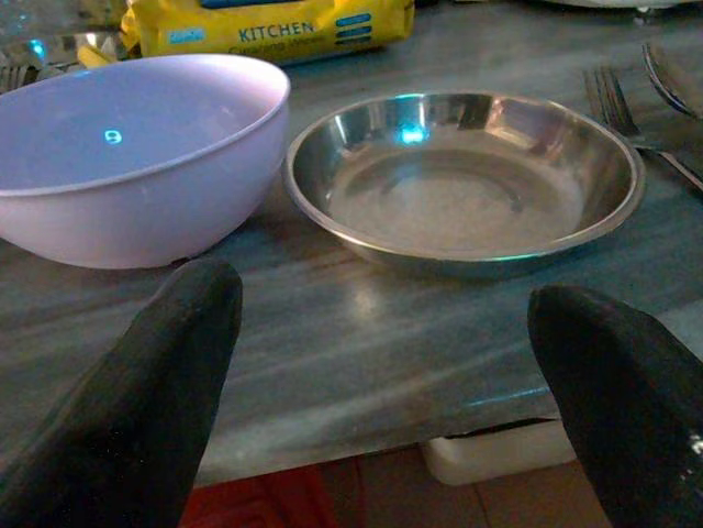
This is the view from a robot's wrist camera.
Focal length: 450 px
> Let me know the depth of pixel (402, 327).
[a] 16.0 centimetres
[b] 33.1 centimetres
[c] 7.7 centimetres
a
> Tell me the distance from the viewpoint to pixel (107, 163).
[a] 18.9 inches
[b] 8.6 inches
b
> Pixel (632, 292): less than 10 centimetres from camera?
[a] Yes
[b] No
b
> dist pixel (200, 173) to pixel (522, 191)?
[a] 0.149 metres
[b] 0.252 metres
a
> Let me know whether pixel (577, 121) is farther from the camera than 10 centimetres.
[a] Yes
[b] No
a
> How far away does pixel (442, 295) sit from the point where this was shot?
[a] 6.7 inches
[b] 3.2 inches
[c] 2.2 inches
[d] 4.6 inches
a
